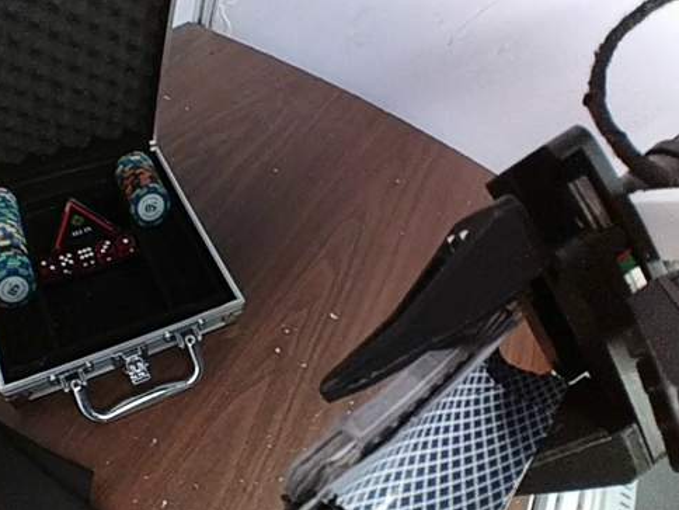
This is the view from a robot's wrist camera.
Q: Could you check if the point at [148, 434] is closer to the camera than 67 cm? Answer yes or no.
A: Yes
